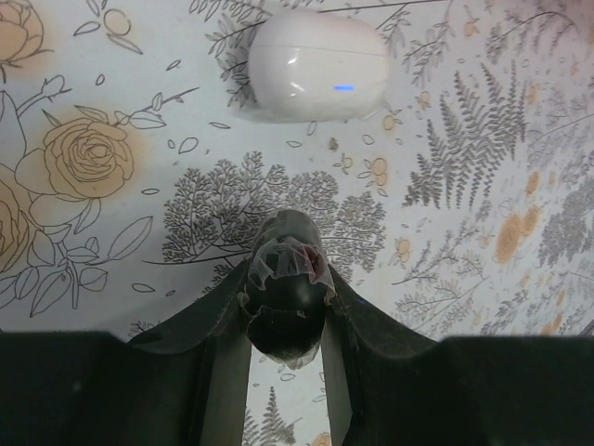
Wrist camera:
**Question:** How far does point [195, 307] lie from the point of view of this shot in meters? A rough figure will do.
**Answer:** 0.09

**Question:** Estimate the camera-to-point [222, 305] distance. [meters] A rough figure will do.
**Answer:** 0.10

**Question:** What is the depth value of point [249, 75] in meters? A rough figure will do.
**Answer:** 0.14

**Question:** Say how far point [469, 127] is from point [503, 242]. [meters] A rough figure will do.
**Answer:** 0.13

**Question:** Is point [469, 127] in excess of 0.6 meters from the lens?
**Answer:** No.

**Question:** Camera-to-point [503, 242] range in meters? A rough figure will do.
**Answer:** 0.32

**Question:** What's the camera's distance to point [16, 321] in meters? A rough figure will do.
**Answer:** 0.12

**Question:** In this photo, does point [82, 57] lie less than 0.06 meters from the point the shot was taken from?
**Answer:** No.

